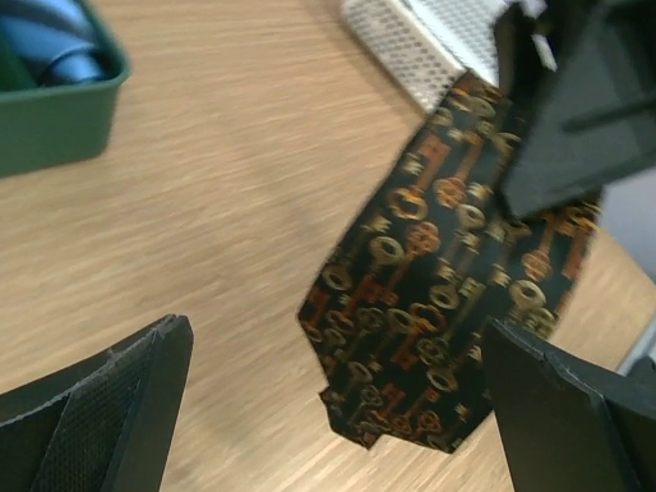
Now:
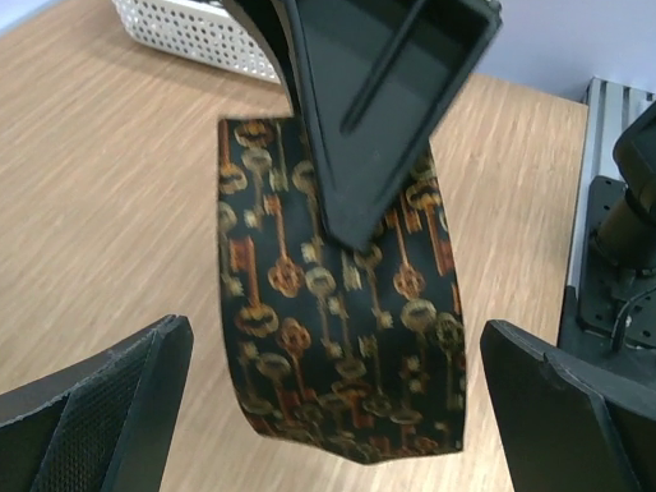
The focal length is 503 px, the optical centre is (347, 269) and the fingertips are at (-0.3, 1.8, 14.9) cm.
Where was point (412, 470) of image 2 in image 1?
[389, 486]
